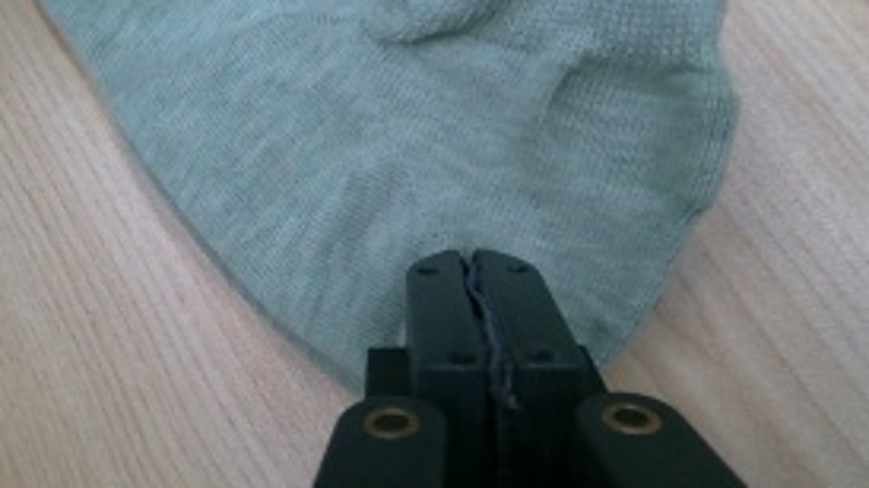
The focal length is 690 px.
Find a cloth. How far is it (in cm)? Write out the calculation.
Location: (407, 83)
Endpoints: (125, 131), (731, 131)
Span in pixels = 731 − 125 = 606 px
Real span ≈ 10.7 cm
Distance from the camera = focal length × real span ÷ span in pixels = 690 × 10.7 ÷ 606 = 12.2 cm
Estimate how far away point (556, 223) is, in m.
0.103
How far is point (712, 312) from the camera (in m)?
0.108
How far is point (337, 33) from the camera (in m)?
0.126
